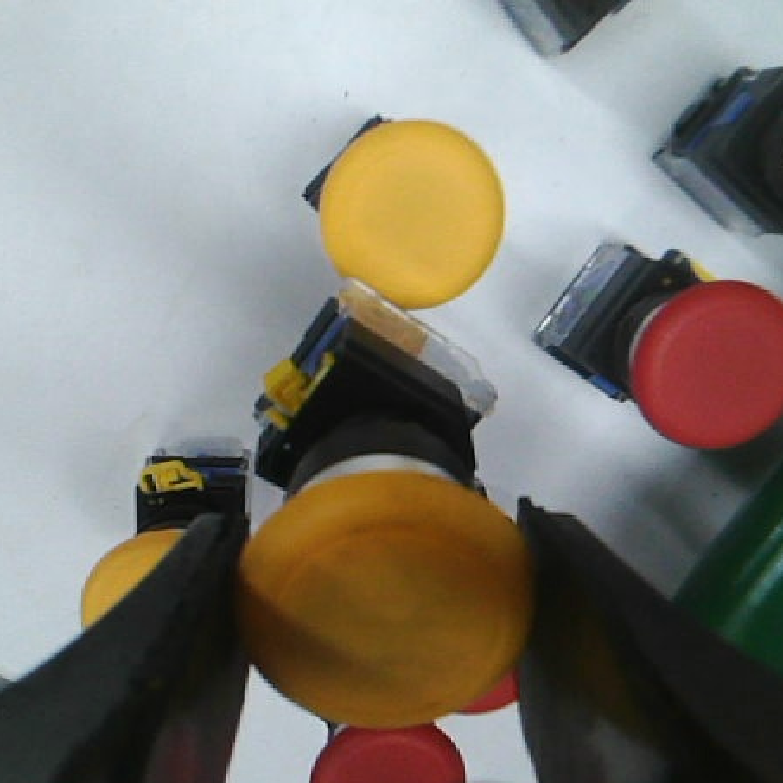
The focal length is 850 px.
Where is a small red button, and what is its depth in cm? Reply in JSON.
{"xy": [386, 778], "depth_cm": 20.4}
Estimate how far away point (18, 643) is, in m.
0.271
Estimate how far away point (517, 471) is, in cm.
27.3
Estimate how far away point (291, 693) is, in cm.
10.9
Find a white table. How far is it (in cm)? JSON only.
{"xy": [49, 310], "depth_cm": 24.8}
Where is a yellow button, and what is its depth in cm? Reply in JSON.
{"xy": [382, 597], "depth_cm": 10.5}
